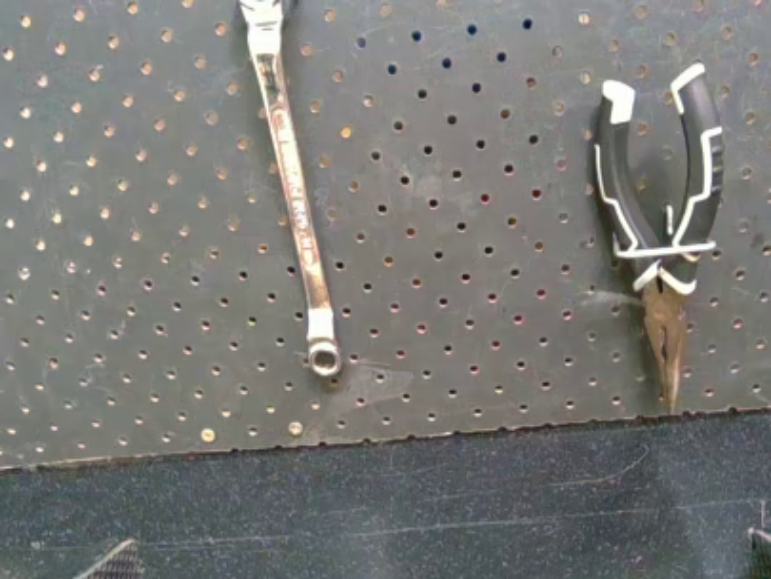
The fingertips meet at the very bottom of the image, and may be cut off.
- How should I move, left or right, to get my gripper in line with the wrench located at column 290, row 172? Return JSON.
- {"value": "left"}
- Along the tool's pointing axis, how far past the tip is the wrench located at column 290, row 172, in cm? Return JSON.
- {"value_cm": 22.4}
